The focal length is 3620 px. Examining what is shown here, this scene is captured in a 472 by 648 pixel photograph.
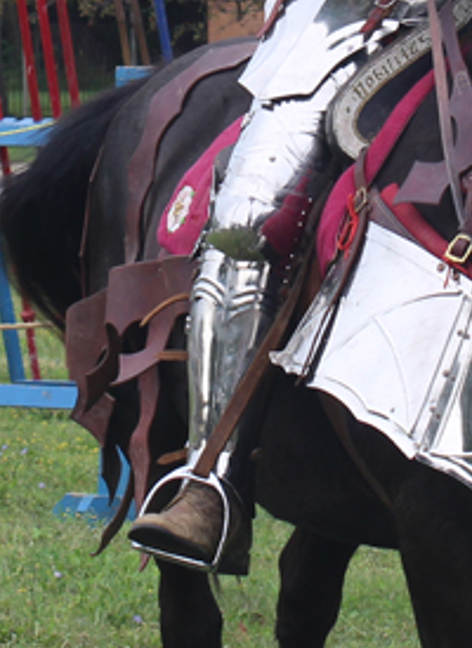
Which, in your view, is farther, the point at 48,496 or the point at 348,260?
the point at 48,496

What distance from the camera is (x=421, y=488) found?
6730mm

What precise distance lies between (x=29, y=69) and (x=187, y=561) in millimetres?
8674

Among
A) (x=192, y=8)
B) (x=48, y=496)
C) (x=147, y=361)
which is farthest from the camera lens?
(x=192, y=8)

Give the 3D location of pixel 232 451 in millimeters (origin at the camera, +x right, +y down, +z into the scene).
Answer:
(-7, 274, 7812)

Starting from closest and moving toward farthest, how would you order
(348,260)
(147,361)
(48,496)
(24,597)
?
1. (348,260)
2. (147,361)
3. (24,597)
4. (48,496)

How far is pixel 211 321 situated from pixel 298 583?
126 cm

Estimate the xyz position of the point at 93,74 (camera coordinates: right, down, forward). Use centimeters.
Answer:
(-290, -507, 7340)

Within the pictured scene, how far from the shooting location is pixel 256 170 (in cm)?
773

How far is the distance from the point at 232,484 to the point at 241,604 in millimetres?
4477

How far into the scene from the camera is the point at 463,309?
260 inches

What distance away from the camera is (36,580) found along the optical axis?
12.7 m

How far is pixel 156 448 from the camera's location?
934 cm

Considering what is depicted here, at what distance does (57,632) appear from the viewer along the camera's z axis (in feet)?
38.0

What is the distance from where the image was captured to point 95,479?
1608 centimetres

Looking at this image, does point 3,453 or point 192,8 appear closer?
point 3,453

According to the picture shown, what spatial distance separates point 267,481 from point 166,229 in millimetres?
1100

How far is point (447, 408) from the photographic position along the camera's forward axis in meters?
6.54

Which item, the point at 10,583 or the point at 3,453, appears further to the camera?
the point at 3,453

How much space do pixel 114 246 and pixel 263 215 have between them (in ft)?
7.82

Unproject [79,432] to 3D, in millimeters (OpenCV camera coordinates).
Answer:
(-813, 562, 18834)

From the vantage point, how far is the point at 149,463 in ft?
29.7

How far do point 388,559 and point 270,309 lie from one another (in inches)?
236
